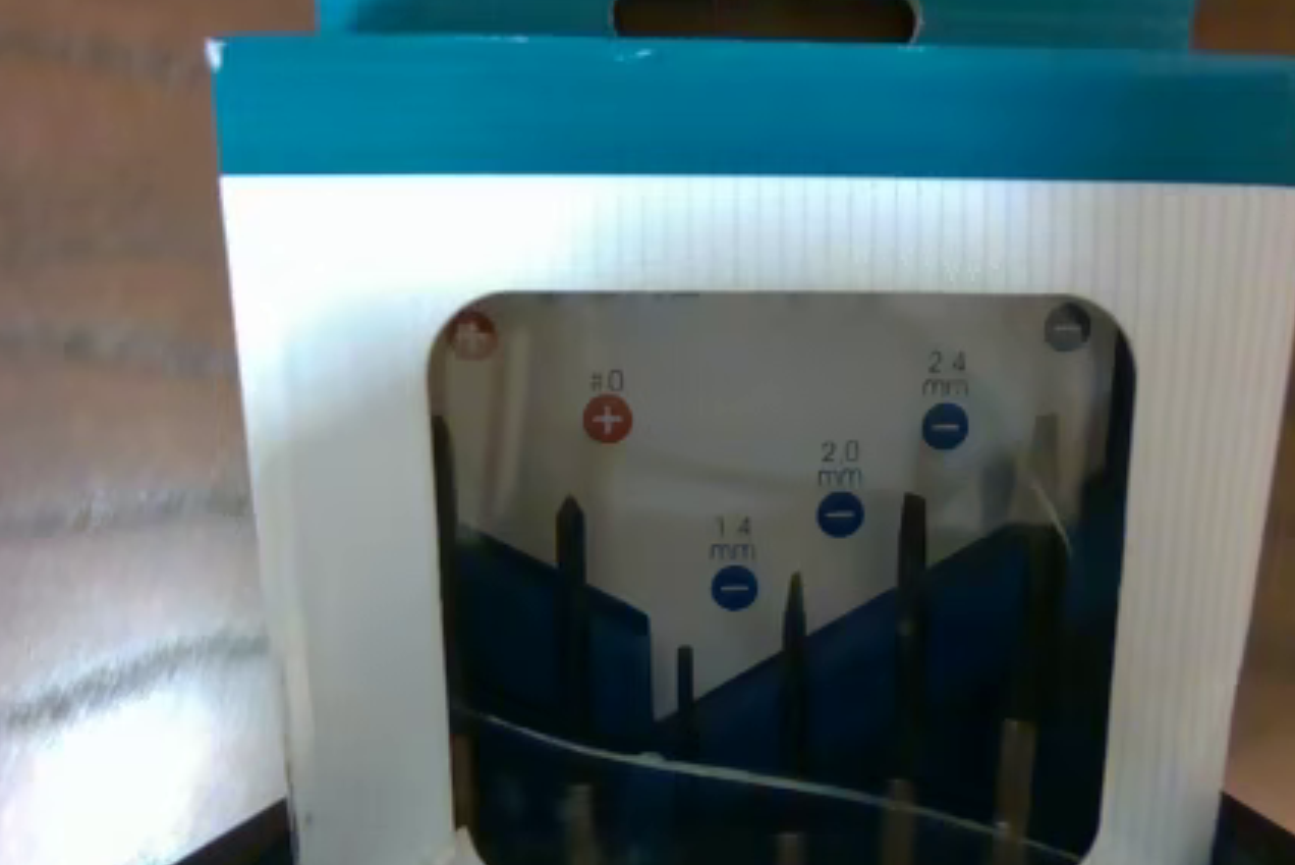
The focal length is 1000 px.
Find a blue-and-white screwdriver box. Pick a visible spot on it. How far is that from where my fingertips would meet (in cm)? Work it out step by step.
Where the fingertips would meet: pixel (736, 861), depth ≈ 9.5 cm
Blue-and-white screwdriver box: pixel (771, 285), depth ≈ 6.4 cm
Forward = object depth - fingertip depth = 6.4 - 9.5 = -3.1 cm
Right of the fingertips ≈ 0.2 cm
Down from the fingertips ≈ -4.8 cm
Distance = sqrt(forward^2 + right^2 + down^2) = sqrt((-3.1)^2 + 0.2^2 + (-4.8)^2) = 5.7 cm
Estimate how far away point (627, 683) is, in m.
0.073
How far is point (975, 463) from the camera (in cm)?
7.1
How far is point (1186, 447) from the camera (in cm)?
6.7
